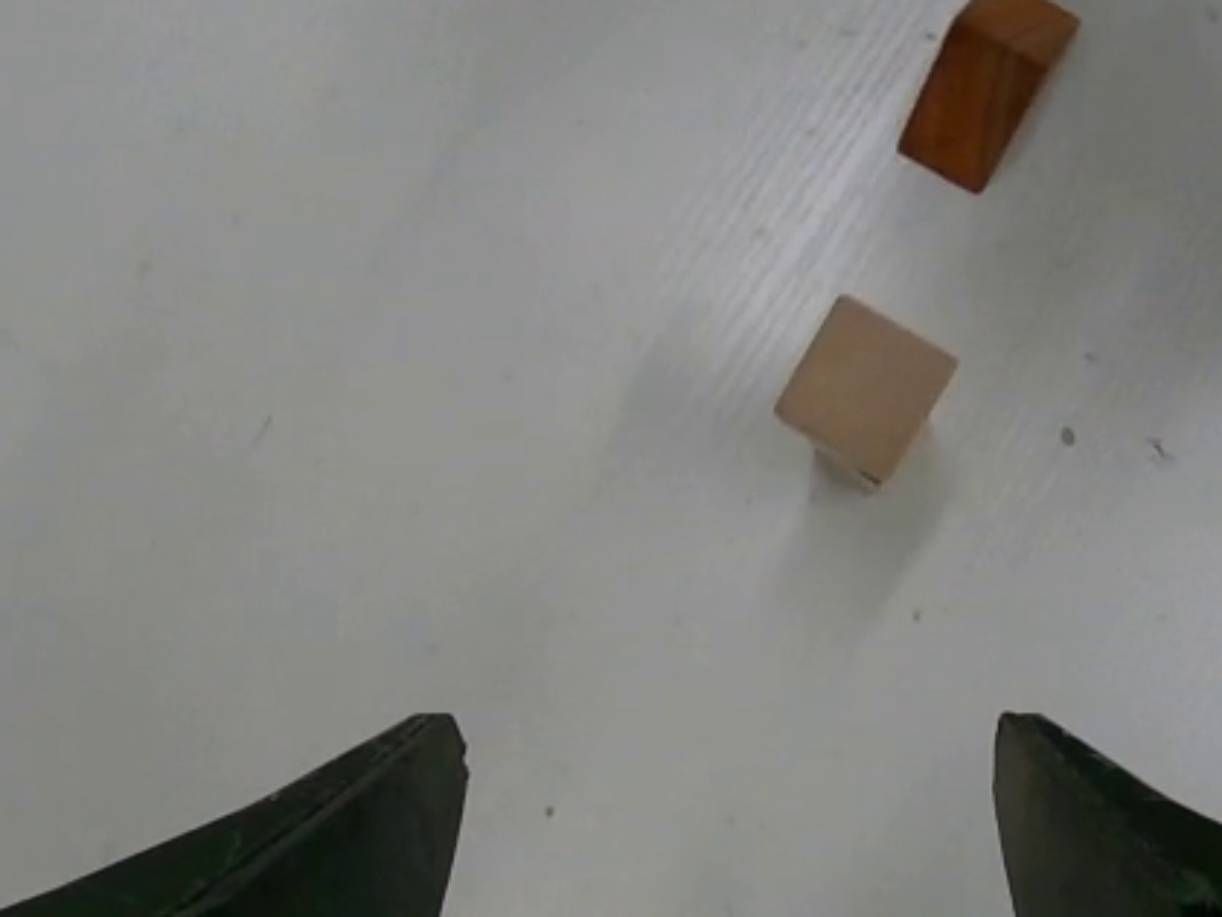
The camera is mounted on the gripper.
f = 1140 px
Prompt: If the reddish-brown wooden block at pixel [999, 50] were pushed sideways toward the image's nearest edge, would it go right or left?
Response: right

Prompt: Is a small leftward camera yaw a good way to centre the reddish-brown wooden block at pixel [999, 50]?
Response: no

